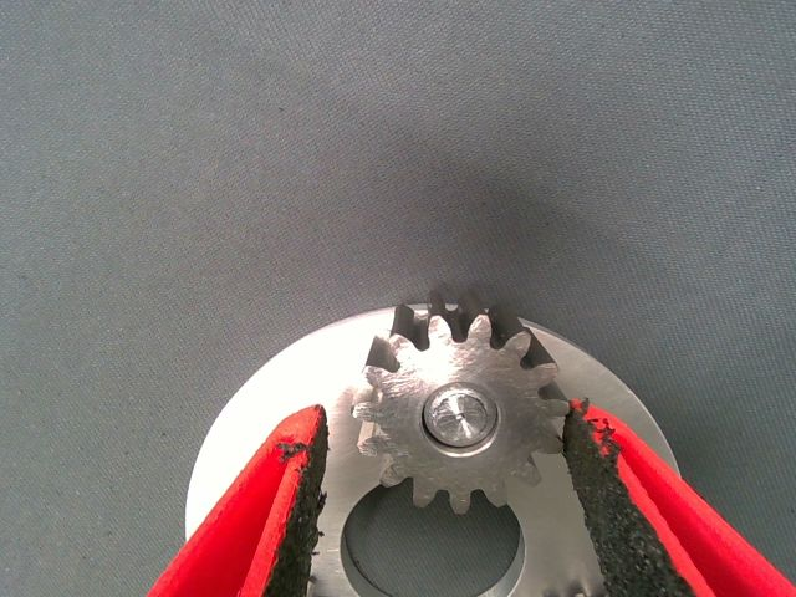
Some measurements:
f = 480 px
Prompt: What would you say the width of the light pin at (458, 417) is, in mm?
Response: roughly 14mm

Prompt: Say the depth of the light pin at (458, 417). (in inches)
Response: roughly 3.6in

